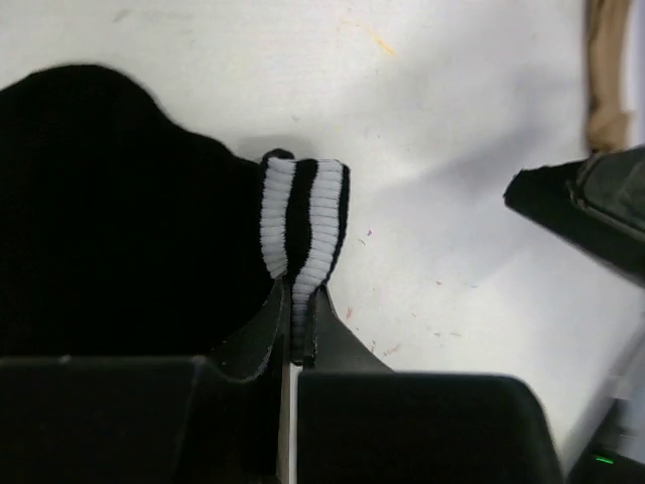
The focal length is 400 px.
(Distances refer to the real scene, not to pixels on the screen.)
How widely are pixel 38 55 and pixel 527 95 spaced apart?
0.302 m

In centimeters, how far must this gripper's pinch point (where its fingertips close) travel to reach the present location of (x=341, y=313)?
4.8

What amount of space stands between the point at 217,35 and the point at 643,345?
636 mm

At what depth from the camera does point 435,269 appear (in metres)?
0.236

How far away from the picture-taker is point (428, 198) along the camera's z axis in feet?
0.749

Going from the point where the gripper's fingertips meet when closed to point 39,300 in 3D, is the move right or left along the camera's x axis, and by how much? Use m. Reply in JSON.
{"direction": "left", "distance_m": 0.077}

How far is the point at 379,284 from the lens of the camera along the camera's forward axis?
20.7 centimetres

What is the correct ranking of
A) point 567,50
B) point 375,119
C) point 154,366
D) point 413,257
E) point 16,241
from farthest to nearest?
point 567,50 > point 413,257 > point 375,119 > point 16,241 > point 154,366

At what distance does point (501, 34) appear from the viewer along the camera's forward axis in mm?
266

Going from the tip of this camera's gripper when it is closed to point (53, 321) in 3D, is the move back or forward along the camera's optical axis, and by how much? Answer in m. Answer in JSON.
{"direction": "back", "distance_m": 0.031}

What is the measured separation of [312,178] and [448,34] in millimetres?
157

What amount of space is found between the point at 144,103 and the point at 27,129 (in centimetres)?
3.4

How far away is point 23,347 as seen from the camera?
0.114 meters

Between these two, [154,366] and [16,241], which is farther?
[16,241]

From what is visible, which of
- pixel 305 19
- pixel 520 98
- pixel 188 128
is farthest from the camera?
pixel 520 98

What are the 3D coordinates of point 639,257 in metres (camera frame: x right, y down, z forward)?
(0.122, 0.005, 0.149)

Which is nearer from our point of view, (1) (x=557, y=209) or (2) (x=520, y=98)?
(1) (x=557, y=209)

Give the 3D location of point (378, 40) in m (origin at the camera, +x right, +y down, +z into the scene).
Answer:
(0.029, -0.103, 0.197)

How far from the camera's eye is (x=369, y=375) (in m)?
0.033

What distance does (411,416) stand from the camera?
30 millimetres

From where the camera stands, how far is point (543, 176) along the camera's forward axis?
0.152 metres

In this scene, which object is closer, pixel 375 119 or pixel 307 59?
pixel 307 59

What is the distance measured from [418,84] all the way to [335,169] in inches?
4.38

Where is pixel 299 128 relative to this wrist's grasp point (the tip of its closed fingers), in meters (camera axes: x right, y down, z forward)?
(-0.003, -0.068, 0.023)

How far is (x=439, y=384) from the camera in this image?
3.2 cm

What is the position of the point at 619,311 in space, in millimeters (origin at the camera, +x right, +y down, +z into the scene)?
(347, 77, 453)

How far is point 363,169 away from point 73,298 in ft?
0.442
